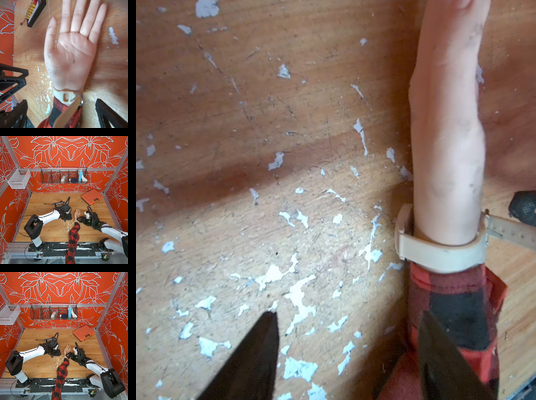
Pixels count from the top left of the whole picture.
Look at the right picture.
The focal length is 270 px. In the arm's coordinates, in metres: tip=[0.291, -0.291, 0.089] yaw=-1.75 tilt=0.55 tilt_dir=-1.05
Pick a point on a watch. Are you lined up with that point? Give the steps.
Watch: pixel (440, 251)
Spot straight below the gripper: (293, 247)
Gap right in the image: about 0.077 m
Gap up in the image: about -0.002 m
Image right, in the arm's axes = (cos(yaw), sin(yaw)) = (cos(-1.75), sin(-1.75)) = (-0.178, -0.984)
Image up, in the arm's axes = (-sin(yaw), cos(yaw)) = (0.984, -0.178)
Move = gap right * image right + gap up * image up = 0.077 * (-0.178, -0.984) + (-0.002) * (0.984, -0.178) = (-0.016, -0.075) m
New position = tip + move = (0.291, -0.291) + (-0.016, -0.075) = (0.275, -0.366) m
Distance to move = sqrt((-0.016)^2 + (-0.075)^2) = 0.077 m
Lined up (within 0.02 m)? 0.077 >= 0.02, so no
